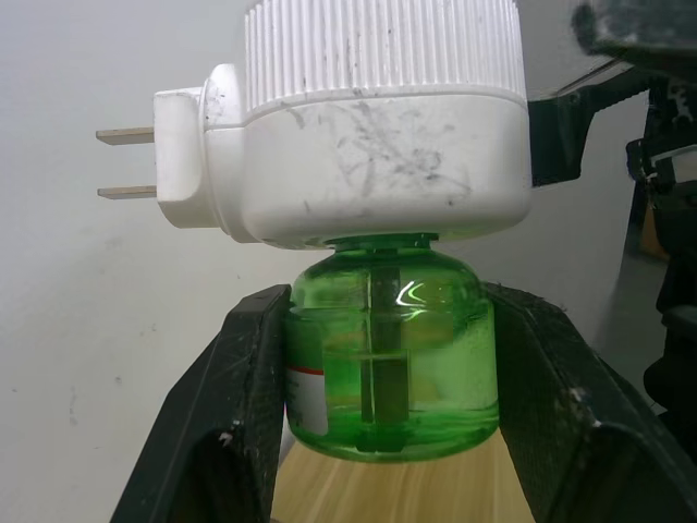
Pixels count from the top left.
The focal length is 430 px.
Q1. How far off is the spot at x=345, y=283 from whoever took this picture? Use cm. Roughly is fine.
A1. 7 centimetres

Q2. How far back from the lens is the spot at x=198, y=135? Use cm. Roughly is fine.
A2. 8 centimetres

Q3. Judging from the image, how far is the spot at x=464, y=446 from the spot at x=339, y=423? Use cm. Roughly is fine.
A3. 2 centimetres

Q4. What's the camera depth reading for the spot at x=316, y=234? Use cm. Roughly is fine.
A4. 7 centimetres

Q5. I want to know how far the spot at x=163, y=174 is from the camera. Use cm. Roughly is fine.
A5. 8 centimetres

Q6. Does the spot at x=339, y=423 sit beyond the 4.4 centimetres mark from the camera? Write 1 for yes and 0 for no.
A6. 1

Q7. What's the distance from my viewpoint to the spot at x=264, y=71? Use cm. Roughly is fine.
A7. 7 centimetres

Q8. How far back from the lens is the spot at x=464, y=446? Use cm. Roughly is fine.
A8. 7 centimetres

